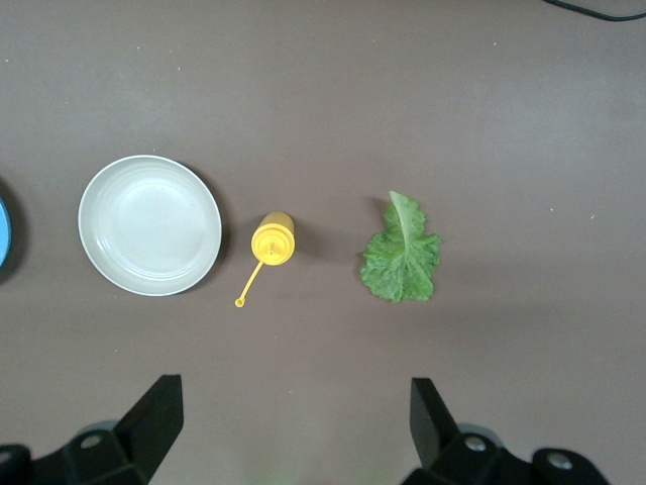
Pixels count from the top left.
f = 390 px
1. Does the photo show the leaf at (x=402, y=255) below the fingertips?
no
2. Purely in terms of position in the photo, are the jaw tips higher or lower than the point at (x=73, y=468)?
higher
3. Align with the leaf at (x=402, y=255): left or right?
right
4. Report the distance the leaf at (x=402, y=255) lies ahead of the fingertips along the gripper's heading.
~39.8 cm
